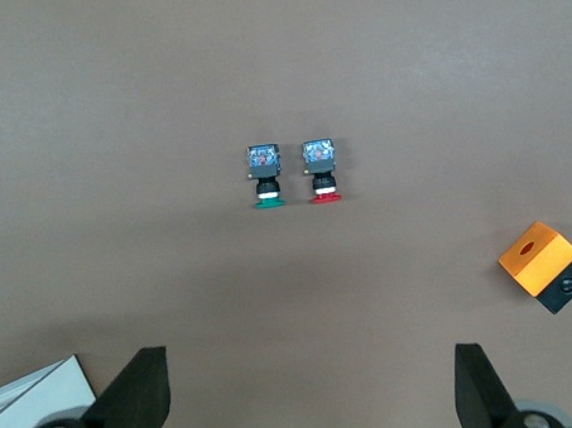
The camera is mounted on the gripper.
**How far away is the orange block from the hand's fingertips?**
450 mm

